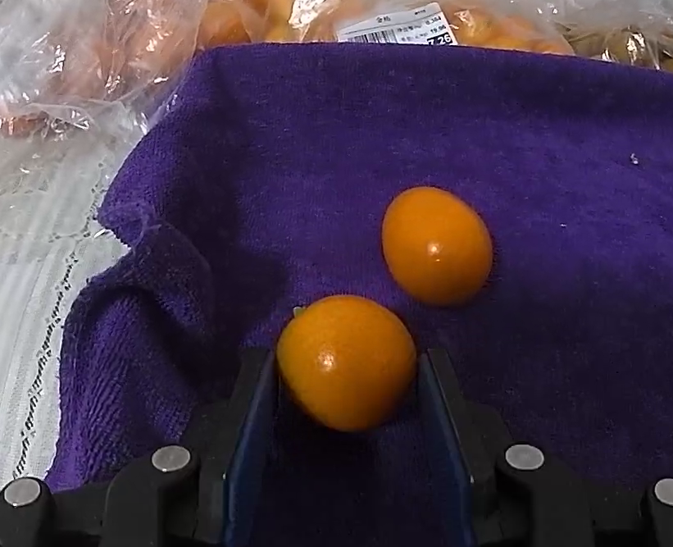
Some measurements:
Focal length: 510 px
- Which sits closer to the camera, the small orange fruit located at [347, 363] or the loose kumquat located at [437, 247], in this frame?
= small orange fruit
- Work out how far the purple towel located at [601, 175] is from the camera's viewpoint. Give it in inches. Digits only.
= 7.8
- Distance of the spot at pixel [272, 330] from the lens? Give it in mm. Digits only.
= 147
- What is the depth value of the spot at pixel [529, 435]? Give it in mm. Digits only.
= 127
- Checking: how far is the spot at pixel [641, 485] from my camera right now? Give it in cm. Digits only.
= 11.5
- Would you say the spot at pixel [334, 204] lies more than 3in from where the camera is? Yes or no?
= Yes
